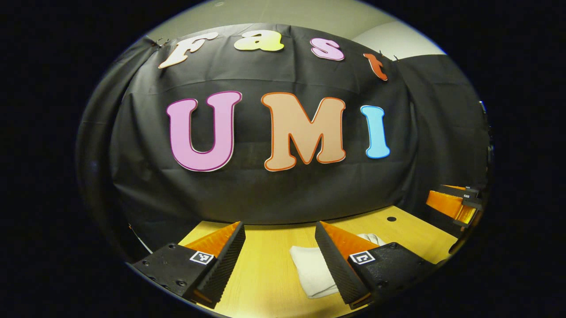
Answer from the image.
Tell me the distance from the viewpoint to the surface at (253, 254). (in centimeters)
36.2 centimeters
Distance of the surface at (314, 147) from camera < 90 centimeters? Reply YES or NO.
YES
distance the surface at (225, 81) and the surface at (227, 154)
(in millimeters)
370 millimeters
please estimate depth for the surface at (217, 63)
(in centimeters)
48.3 centimeters
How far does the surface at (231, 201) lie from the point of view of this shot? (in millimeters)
563 millimeters
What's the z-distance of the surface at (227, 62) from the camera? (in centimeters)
49.1 centimeters
